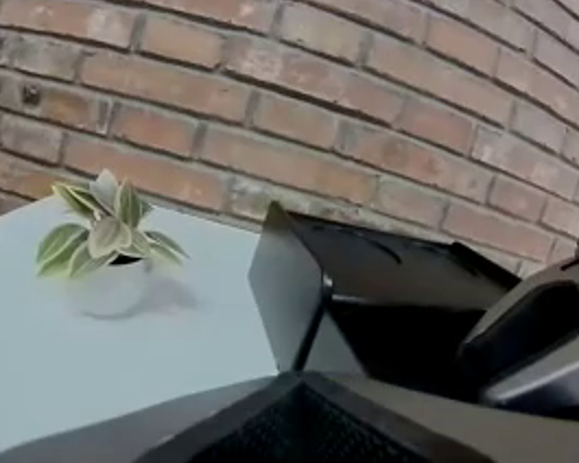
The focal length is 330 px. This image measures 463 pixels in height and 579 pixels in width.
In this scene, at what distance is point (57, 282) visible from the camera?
218 millimetres

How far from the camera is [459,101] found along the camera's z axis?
1.322 feet

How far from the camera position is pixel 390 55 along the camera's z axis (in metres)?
0.38

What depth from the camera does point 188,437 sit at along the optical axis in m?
0.07

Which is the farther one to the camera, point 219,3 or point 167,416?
point 219,3

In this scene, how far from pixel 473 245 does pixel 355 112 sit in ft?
0.91

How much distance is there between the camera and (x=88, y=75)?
36.5cm

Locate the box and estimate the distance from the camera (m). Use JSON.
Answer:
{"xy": [387, 298], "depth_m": 0.201}

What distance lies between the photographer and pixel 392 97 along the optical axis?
15.66 inches

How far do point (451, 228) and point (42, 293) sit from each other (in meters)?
0.49

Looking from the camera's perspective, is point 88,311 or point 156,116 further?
point 156,116

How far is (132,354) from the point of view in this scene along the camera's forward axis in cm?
18.7

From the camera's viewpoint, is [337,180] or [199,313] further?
[337,180]

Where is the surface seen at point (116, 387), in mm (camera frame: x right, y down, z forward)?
(-93, 87, 161)

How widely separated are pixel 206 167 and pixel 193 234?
9.5 cm

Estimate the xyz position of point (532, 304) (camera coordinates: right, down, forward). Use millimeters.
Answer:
(156, 50, 184)

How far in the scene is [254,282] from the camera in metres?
0.30

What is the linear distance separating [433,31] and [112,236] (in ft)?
1.46
